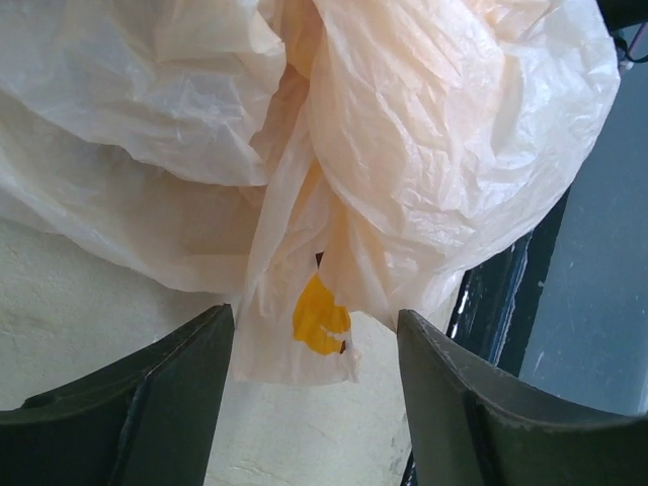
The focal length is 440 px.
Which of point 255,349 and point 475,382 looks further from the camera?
point 255,349

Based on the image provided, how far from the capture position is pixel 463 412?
7.5cm

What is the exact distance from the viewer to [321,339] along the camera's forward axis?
15.3cm

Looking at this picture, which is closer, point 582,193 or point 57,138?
point 57,138

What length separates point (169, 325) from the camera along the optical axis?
0.20 m

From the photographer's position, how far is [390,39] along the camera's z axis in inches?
4.08

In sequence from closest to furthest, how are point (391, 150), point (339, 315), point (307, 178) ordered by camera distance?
point (391, 150)
point (307, 178)
point (339, 315)

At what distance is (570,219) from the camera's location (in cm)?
41.9

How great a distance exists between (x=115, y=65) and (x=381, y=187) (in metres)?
0.07

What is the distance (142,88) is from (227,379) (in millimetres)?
153

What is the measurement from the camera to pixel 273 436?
0.24 meters

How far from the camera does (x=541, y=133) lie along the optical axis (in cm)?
12.6

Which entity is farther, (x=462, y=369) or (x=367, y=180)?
(x=367, y=180)

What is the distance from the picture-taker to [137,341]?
7.47 inches

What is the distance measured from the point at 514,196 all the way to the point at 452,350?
0.05 metres

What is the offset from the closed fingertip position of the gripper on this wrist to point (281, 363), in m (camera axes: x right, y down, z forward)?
(-0.012, 0.020, 0.016)

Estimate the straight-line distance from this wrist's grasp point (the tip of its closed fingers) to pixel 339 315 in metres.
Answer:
0.009

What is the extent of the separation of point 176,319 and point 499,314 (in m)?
0.27

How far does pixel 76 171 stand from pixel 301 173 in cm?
9.2

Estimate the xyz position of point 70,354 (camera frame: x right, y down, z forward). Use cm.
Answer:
(-10.1, 4.5, 17.4)

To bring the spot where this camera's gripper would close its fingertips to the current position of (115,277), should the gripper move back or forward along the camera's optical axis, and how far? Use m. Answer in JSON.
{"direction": "forward", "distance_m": 0.034}

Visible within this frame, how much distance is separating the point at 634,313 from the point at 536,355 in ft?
0.89

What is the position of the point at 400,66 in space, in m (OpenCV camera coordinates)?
(0.019, -0.043, 0.105)

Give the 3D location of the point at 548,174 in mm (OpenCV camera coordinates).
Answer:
(69, -21, 130)

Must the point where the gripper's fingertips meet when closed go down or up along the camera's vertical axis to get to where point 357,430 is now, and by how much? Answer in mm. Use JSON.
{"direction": "down", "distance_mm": 96}

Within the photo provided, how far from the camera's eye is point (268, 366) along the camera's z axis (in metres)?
0.17

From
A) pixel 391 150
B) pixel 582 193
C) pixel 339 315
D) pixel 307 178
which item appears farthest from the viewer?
pixel 582 193
